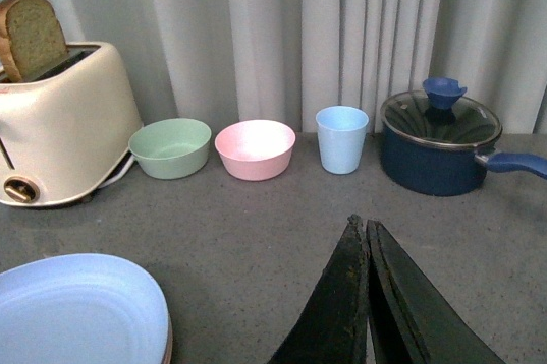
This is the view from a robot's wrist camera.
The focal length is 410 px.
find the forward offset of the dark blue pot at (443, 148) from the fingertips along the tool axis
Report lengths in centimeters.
36.4 cm.
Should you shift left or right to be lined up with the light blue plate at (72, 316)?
Left.
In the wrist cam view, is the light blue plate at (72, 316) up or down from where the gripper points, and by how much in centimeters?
Down 25.3 cm.
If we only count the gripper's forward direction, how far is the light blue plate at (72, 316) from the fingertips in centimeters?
16.2 cm.
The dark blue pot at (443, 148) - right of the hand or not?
Yes.
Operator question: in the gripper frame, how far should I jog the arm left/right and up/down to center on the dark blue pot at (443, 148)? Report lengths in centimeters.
Right 14.5 cm, down 19.4 cm.
